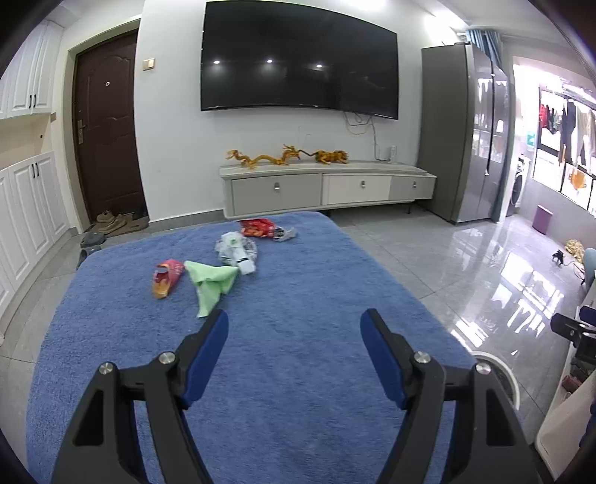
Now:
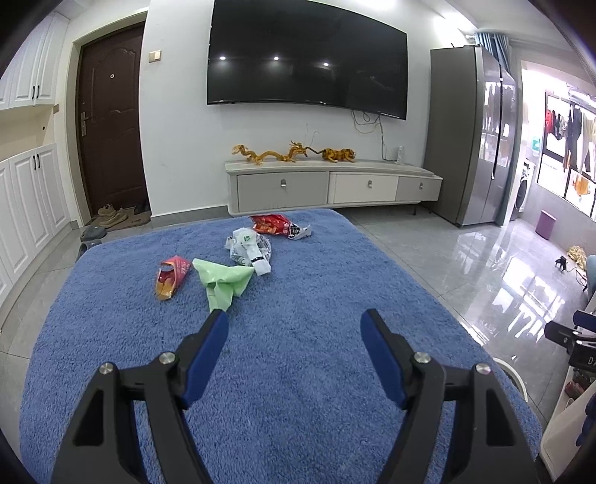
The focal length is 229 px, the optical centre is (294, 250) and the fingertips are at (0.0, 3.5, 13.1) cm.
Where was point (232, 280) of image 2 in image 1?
[219, 279]
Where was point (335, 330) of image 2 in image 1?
[310, 323]
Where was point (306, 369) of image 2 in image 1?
[281, 357]
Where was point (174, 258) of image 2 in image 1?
[169, 261]
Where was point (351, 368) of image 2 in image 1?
[323, 356]
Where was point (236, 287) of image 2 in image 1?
[223, 286]
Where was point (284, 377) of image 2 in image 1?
[262, 363]
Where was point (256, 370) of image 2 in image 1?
[238, 357]
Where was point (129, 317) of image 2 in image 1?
[129, 314]
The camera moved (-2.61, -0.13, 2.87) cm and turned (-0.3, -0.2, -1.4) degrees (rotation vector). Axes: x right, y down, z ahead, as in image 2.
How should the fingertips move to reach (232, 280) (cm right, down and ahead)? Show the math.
In image 1: (219, 279)
Lens distortion: too large to triangulate
Depth by eye ~ 24.9 cm
Right of the camera ~ -6.9 cm
Down from the camera ~ 3.3 cm
From the fingertips = (right, down, depth) - fingertips = (-6.9, 3.3, 24.9) - (0.0, 3.5, 13.1) = (-6.9, -0.2, 11.8) cm
Between the fingers? no
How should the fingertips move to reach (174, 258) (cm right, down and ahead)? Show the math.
In image 1: (169, 261)
Lens distortion: too large to triangulate
Depth by eye ~ 28.4 cm
Right of the camera ~ -16.5 cm
Down from the camera ~ 1.1 cm
From the fingertips = (right, down, depth) - fingertips = (-16.5, 1.1, 28.4) - (0.0, 3.5, 13.1) = (-16.5, -2.4, 15.3) cm
Between the fingers? no
